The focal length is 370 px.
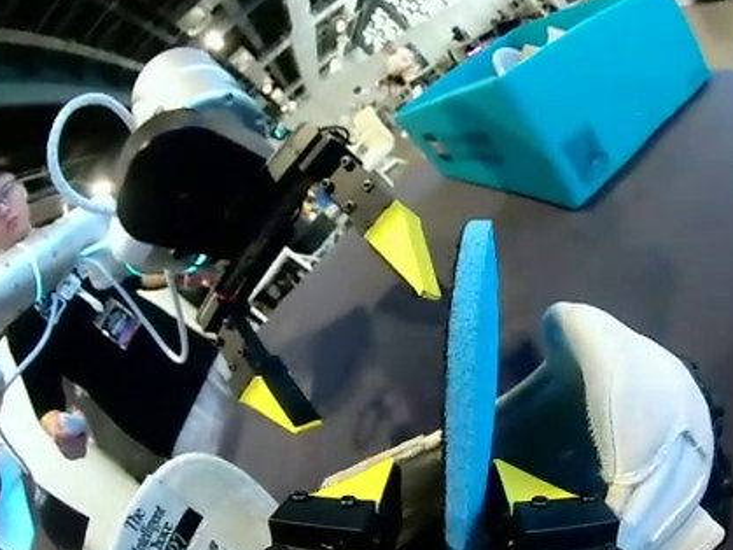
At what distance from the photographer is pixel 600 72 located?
0.806 feet

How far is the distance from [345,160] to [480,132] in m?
0.231

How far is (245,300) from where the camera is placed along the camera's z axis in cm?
21.4

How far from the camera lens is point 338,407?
0.373 metres

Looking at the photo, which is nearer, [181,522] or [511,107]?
[181,522]

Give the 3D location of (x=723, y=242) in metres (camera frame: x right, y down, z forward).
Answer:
(0.222, -0.032, 0.152)

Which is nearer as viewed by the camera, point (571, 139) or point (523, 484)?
point (523, 484)

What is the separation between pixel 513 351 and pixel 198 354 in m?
0.926

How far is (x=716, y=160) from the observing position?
0.192 m

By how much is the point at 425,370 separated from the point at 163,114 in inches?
10.62

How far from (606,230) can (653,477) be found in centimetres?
23.9

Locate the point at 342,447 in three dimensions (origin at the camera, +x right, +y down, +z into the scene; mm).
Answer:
(-28, 160, 320)

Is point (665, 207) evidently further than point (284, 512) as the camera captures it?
Yes

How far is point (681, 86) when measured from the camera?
0.256 m

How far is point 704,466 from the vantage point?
0.062 m

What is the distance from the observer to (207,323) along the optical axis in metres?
0.203

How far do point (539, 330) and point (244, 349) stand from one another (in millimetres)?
197

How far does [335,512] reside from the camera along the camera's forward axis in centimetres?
7.5

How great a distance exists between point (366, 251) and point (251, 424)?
35.4cm

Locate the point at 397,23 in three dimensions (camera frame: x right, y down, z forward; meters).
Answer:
(0.294, -4.818, 5.857)

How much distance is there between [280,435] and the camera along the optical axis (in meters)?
0.439

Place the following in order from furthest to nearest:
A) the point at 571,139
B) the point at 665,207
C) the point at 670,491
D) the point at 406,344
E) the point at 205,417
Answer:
1. the point at 205,417
2. the point at 406,344
3. the point at 571,139
4. the point at 665,207
5. the point at 670,491

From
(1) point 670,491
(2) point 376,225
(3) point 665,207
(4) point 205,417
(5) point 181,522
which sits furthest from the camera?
(4) point 205,417
